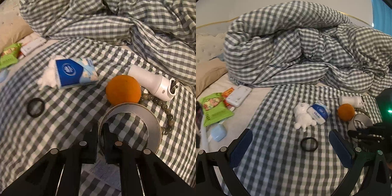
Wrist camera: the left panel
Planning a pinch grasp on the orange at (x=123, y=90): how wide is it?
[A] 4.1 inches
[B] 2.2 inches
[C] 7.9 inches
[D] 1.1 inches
B
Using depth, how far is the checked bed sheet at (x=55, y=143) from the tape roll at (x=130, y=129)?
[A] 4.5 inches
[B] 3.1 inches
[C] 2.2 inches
A
